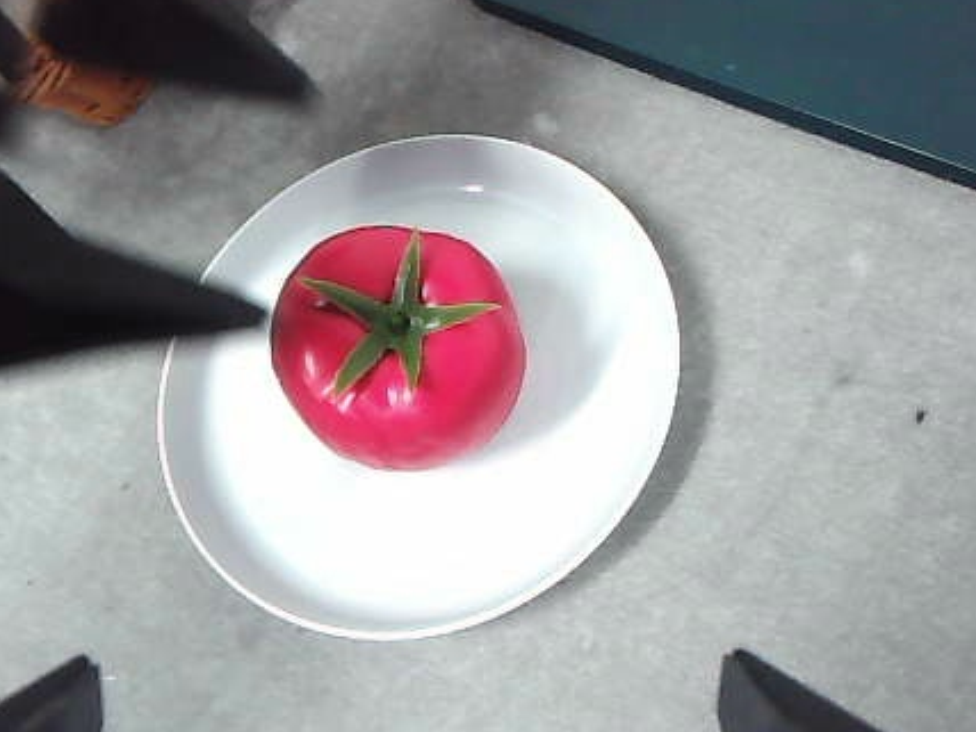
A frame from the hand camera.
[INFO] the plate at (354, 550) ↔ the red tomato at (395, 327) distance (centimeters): 8.8
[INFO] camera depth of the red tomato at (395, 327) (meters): 0.302
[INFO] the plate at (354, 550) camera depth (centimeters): 35.1
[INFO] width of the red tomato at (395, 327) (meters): 0.079
